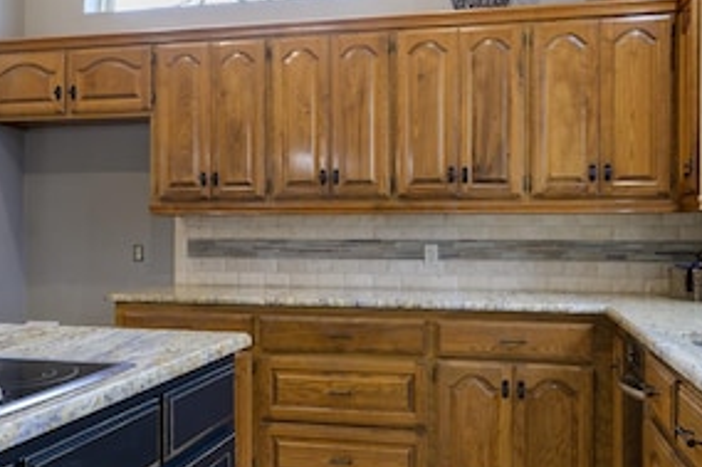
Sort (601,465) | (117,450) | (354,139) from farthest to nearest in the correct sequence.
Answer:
(354,139)
(601,465)
(117,450)

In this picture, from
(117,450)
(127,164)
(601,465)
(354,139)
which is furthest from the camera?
(127,164)

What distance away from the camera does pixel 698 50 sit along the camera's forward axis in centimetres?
270

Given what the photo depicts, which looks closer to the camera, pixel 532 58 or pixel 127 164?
pixel 532 58

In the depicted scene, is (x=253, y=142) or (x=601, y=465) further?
(x=253, y=142)

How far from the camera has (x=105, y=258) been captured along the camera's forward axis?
13.1 feet

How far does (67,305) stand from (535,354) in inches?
105

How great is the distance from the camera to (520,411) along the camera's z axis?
9.43 feet

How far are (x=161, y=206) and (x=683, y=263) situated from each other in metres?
2.59

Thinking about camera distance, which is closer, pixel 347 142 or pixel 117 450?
pixel 117 450

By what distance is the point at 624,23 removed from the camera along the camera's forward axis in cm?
301

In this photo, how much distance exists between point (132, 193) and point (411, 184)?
168 cm

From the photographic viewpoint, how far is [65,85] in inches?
144

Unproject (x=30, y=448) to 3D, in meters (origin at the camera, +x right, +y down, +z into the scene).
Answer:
(-0.56, 0.38, 1.25)

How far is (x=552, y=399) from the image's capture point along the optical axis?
284 cm

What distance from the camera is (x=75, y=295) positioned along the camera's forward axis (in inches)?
159

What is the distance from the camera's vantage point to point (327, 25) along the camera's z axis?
331 centimetres

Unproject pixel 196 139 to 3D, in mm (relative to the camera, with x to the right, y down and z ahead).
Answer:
(-767, -472, 3492)

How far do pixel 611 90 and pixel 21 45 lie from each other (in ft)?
9.86

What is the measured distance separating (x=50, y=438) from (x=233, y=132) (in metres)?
2.32

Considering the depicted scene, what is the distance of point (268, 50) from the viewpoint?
3387 millimetres

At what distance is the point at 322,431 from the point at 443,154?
1372 mm

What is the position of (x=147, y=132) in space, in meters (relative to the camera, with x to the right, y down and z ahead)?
(-1.14, -0.57, 3.92)
